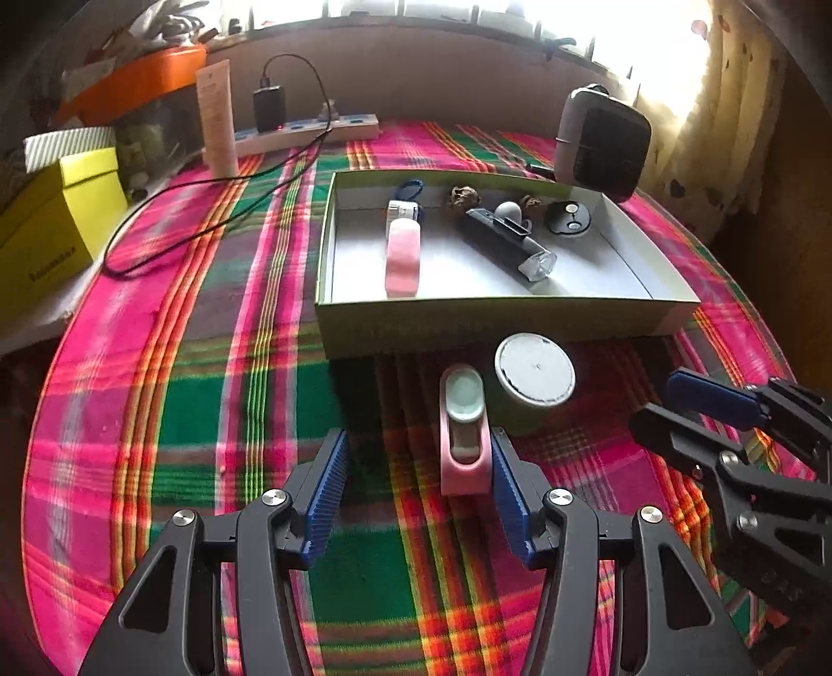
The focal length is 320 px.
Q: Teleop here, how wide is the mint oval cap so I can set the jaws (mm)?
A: It's about 15 mm across.
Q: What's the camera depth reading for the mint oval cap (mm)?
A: Somewhere near 118 mm.
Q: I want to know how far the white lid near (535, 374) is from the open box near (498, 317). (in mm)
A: roughly 34 mm
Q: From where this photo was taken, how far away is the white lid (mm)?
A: About 115 mm.
